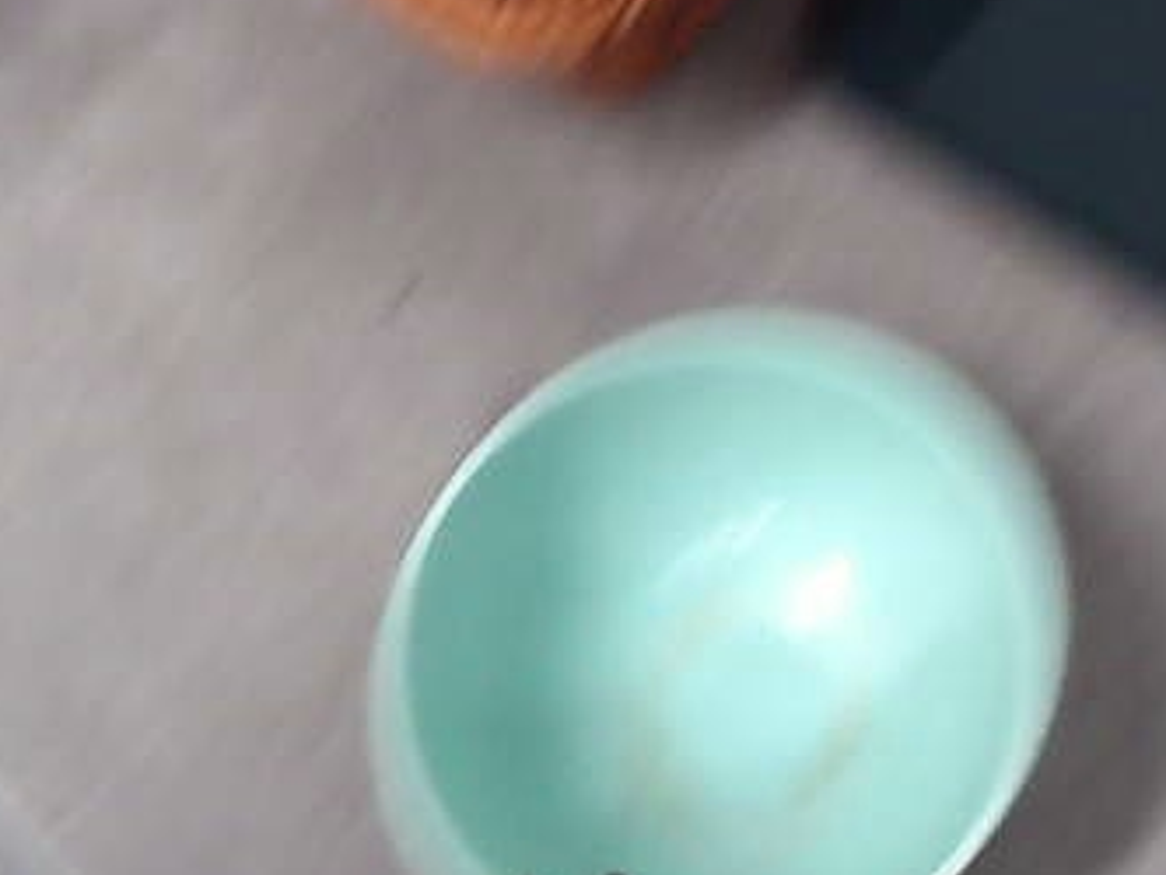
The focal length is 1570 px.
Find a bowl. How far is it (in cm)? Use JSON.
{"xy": [719, 645], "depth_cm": 33.4}
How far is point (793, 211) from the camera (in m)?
0.37
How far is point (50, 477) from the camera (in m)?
0.40
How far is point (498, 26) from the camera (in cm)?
33.0
